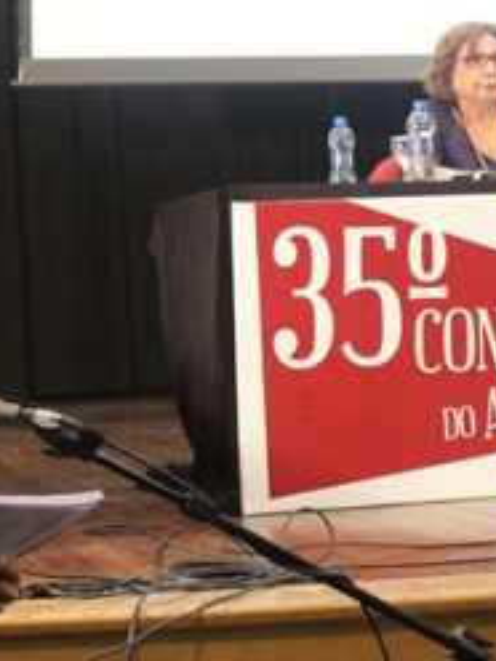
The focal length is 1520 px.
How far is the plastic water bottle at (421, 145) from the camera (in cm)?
373.5
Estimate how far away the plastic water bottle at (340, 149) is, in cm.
372.5
